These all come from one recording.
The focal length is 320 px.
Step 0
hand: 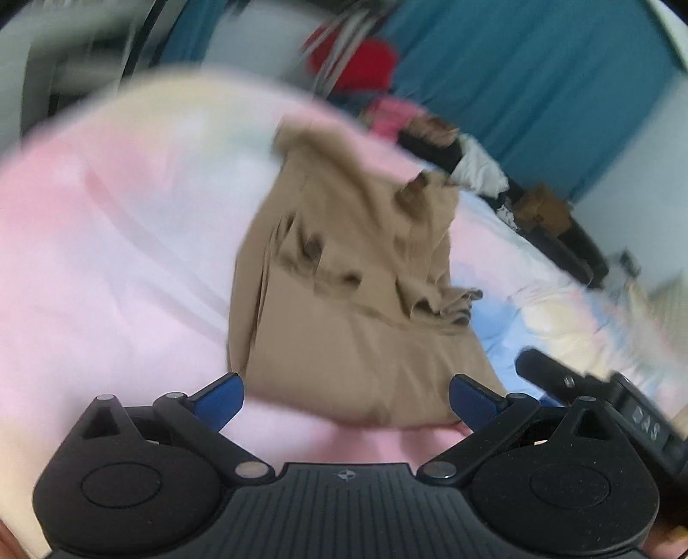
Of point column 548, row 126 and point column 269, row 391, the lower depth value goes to point column 269, row 391.
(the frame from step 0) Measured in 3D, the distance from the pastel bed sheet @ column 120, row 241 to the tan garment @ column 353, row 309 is 195 millimeters.
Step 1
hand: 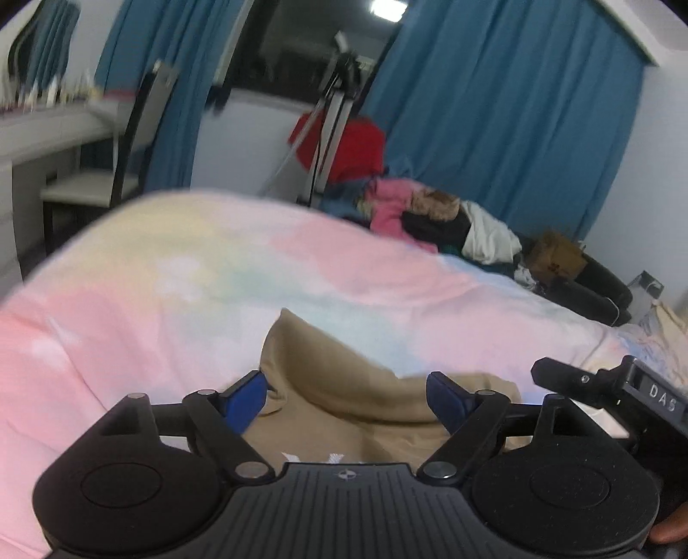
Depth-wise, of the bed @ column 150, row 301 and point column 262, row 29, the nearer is the bed @ column 150, row 301.
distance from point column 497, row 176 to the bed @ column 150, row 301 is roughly 1726 millimeters
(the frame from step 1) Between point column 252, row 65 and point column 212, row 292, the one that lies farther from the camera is point column 252, row 65.
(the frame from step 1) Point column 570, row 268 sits 1474 millimeters from the camera.
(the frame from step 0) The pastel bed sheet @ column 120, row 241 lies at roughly 196 millimeters from the camera.
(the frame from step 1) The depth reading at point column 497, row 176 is 1504 millimeters.
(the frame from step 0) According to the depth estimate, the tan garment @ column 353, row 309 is 263 millimeters from the camera.
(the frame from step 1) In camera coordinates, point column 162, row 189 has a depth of 1358 millimeters.
